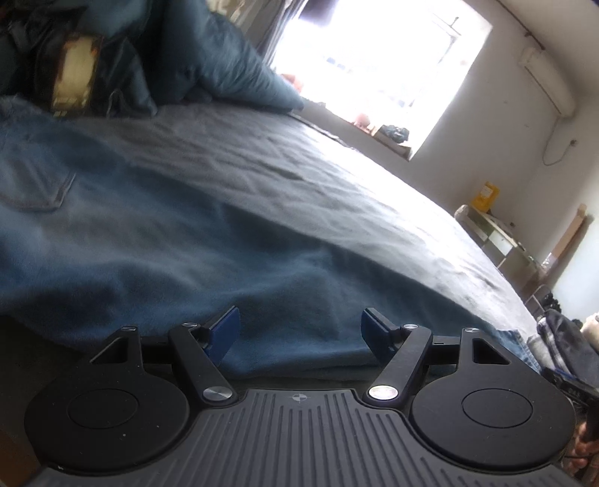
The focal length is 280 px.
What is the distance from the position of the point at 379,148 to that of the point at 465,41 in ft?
5.173

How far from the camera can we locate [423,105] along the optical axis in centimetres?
234.5

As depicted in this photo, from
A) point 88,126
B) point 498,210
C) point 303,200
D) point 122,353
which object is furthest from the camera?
point 498,210

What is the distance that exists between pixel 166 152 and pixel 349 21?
2.640 meters

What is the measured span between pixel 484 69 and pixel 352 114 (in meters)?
1.371

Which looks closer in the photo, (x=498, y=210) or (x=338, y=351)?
(x=338, y=351)

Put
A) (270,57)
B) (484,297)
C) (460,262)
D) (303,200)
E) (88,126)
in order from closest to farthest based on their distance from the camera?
(88,126)
(303,200)
(484,297)
(460,262)
(270,57)

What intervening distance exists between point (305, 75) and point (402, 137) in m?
1.062

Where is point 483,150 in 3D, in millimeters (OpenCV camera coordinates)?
(1607, -855, 1994)

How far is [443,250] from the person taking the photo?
2.354 ft

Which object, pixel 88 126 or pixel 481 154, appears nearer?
pixel 88 126

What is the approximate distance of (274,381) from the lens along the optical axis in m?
0.167

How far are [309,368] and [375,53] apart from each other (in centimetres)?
294.8

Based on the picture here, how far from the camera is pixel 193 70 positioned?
50.3 cm

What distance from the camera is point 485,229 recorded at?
1933mm

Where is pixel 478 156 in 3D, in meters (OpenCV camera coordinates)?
(1.559, -0.806, 2.021)

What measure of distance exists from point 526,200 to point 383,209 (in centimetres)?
233.1

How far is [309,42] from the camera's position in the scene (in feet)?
6.502

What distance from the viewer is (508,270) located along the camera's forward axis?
1662 mm

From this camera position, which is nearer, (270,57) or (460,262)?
(460,262)

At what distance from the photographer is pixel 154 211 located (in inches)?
8.06

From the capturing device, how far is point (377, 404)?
0.192ft

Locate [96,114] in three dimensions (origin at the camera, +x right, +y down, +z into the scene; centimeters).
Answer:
(-33.2, -21.6, 32.5)
